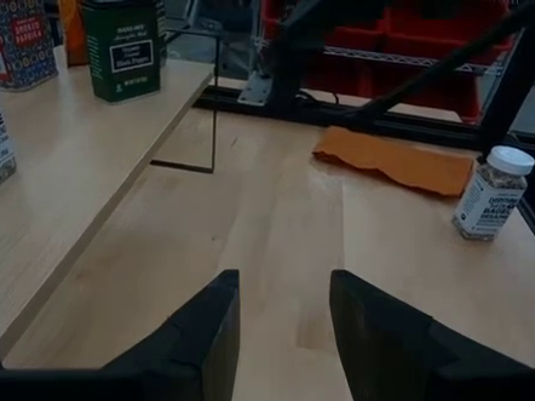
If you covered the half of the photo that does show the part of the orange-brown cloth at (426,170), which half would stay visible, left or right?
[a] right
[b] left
[b]
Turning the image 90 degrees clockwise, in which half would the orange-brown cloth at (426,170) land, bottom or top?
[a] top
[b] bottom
[b]
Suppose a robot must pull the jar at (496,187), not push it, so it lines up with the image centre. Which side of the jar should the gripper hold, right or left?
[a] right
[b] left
[b]
